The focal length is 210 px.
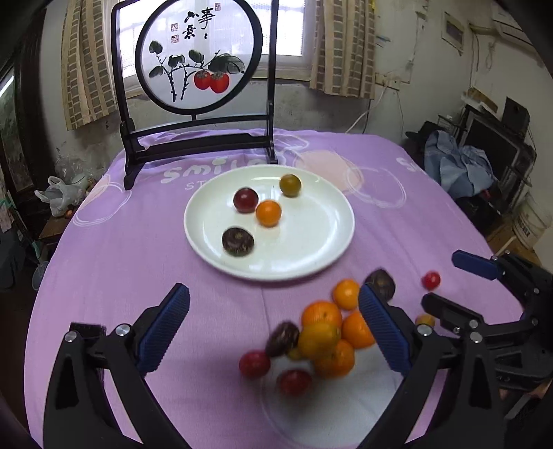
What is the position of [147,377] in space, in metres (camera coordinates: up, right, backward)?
(-0.166, -0.139, -0.160)

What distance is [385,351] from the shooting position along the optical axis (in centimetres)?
7.3

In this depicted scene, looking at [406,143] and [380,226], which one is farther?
[406,143]

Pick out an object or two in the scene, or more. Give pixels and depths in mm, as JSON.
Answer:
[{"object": "black stand", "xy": [199, 59], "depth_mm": 305}, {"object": "orange tomato", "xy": [268, 213], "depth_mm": 306}, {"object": "white plate", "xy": [311, 255], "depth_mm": 288}, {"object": "dark brown round fruit", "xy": [238, 241], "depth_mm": 273}, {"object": "olive-green tomato", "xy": [290, 185], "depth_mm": 359}, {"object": "purple cloth", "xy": [138, 241], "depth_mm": 293}]

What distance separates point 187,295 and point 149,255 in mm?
216

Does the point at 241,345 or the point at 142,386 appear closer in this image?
the point at 142,386

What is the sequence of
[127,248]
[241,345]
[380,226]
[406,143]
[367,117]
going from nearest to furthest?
[241,345], [127,248], [380,226], [367,117], [406,143]

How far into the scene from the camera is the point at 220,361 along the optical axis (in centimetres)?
18.9

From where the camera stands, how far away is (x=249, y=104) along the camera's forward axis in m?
0.949

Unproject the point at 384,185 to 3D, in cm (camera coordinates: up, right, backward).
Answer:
(9.3, 24.8, -42.0)

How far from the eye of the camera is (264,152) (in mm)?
500

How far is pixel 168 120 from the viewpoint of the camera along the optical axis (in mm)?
912

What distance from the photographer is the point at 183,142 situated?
440mm

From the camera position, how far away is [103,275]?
24.0cm

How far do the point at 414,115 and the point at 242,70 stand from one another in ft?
4.247

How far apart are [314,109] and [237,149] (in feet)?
2.505

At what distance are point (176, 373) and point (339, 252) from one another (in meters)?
0.240

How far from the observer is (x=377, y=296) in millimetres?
92
